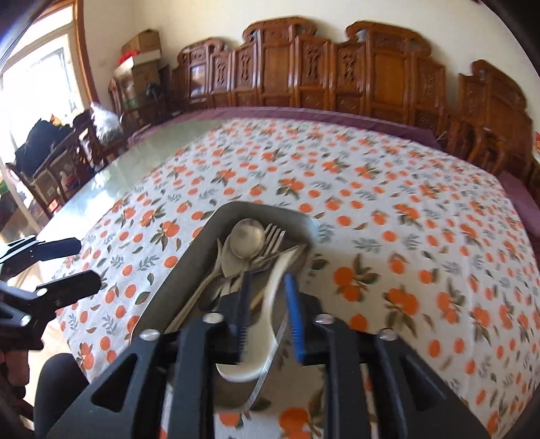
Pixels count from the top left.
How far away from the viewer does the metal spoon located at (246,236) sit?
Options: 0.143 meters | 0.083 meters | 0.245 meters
0.245 meters
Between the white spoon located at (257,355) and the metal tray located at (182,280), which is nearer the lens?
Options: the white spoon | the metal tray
the white spoon
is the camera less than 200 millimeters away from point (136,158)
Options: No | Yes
No
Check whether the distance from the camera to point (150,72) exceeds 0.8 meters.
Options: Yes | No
Yes
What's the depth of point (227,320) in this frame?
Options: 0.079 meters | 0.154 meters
0.079 meters
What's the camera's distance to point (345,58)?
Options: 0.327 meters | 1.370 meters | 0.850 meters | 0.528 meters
0.850 meters
